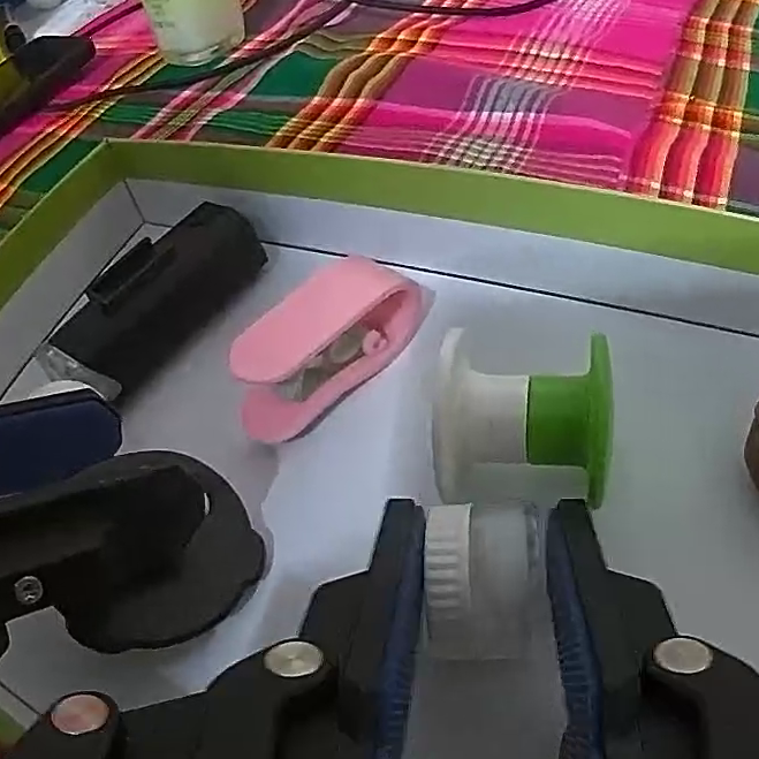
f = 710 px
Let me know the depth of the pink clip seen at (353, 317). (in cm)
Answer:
roughly 14.9 cm
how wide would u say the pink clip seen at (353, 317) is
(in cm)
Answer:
roughly 2.5 cm
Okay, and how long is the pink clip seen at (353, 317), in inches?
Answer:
roughly 1.9 in
